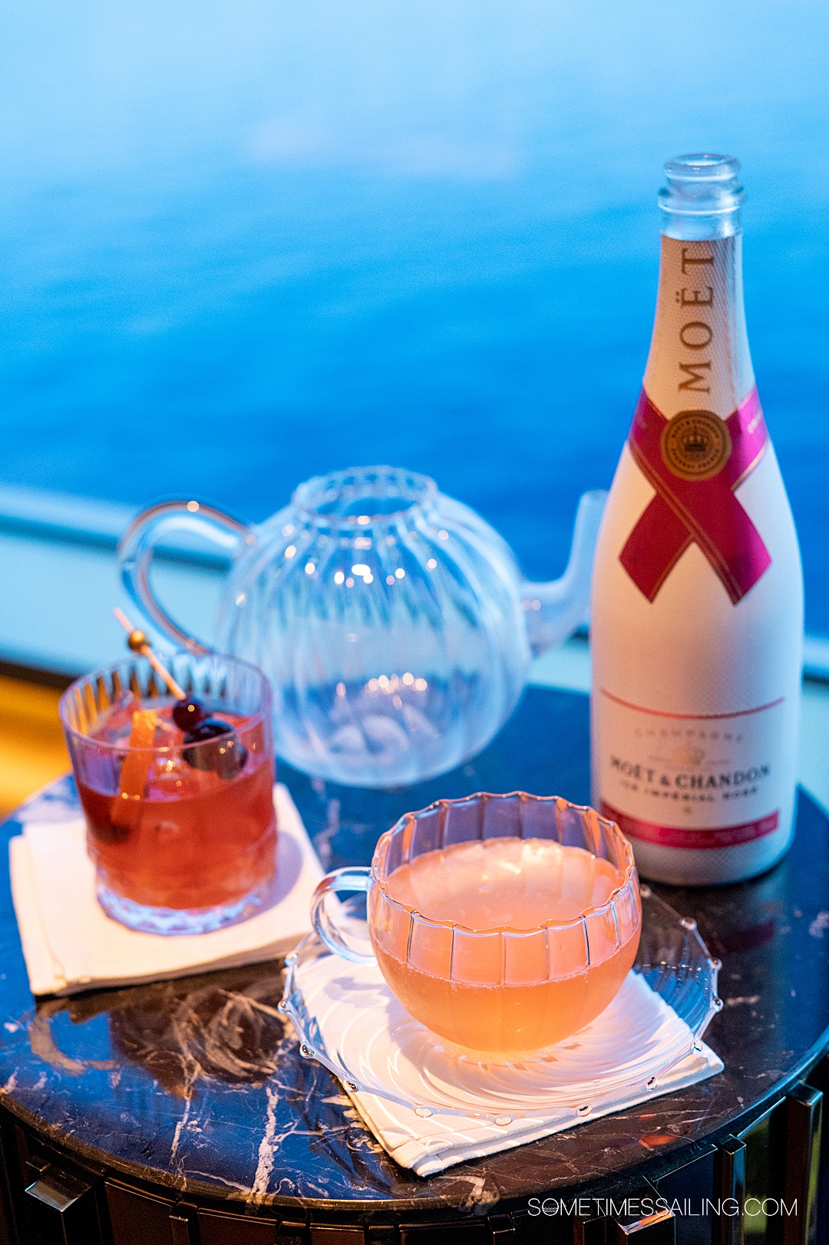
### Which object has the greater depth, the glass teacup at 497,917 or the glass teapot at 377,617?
Looks like the glass teapot.

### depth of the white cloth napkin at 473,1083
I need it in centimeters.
Roughly 70.9 cm.

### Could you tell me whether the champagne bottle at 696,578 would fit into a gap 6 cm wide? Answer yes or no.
no

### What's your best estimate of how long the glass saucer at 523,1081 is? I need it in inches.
Maybe 6.1 in.

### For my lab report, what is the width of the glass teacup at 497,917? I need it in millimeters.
It measures about 93 mm.

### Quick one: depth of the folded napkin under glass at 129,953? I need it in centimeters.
Looks like 79.4 cm.

